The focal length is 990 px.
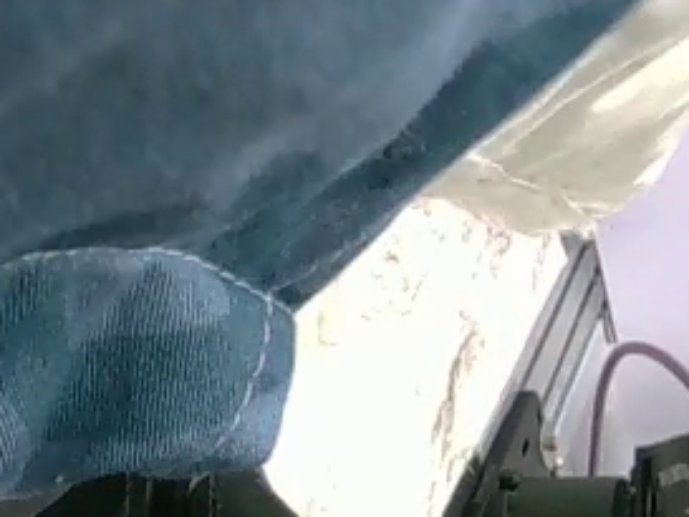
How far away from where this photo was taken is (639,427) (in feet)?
2.578

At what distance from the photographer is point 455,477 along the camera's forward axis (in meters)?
0.470

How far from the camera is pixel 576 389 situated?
0.683 metres

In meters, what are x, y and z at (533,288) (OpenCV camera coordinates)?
(0.115, 0.019, 0.628)

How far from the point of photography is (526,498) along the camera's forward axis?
0.493 meters

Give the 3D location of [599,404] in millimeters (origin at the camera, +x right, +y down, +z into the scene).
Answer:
(181, 105, 729)

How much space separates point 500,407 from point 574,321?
0.178 metres

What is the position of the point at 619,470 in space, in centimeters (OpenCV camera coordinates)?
(20.6, 16.1, 76.9)

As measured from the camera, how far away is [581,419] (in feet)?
2.244

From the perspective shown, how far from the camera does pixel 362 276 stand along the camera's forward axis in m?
0.408

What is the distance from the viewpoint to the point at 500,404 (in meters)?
0.545

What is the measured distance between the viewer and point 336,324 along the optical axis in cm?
38.1

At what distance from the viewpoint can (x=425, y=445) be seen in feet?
1.454
